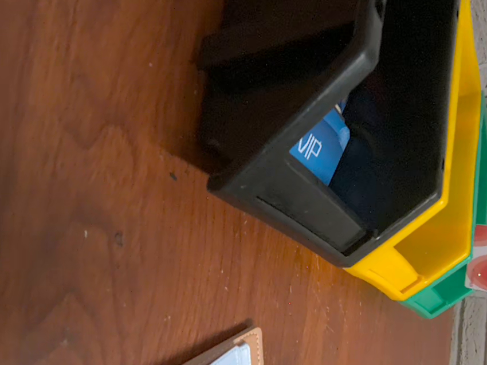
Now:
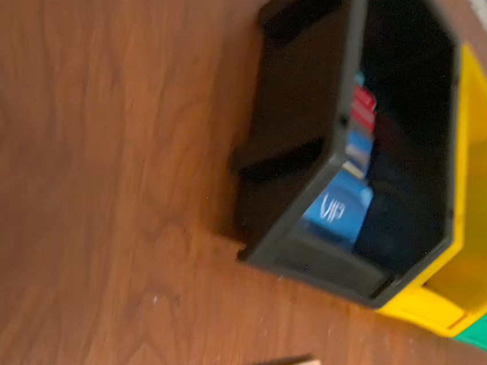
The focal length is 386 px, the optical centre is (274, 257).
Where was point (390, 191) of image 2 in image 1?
[364, 135]
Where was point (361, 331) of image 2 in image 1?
[320, 292]
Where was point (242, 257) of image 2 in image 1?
[214, 185]
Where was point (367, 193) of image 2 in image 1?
[345, 133]
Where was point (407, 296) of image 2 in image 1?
[378, 254]
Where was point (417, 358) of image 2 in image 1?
[364, 321]
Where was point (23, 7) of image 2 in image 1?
out of view
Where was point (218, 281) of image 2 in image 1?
[172, 216]
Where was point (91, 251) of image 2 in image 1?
out of view
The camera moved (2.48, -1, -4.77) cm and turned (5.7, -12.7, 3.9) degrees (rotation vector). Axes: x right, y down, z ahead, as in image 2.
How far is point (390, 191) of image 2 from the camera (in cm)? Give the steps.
In image 1: (364, 135)
Lens distortion: small, but non-square pixels can throw off triangulation
Depth ~ 26.9 cm
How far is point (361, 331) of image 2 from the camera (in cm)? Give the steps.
In image 1: (320, 292)
Lens distortion: small, but non-square pixels can throw off triangulation
Depth ~ 30.5 cm
